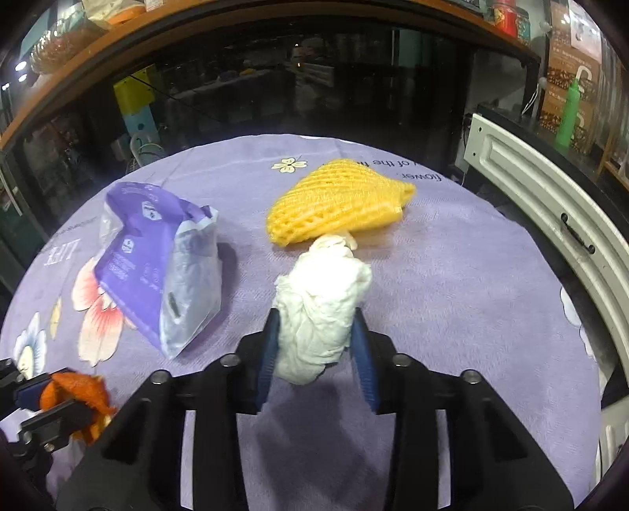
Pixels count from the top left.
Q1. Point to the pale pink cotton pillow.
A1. Pale pink cotton pillow not found

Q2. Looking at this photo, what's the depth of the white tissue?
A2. About 0.111 m

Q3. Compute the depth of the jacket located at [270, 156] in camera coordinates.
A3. Not in this picture

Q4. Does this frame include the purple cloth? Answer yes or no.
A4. Yes

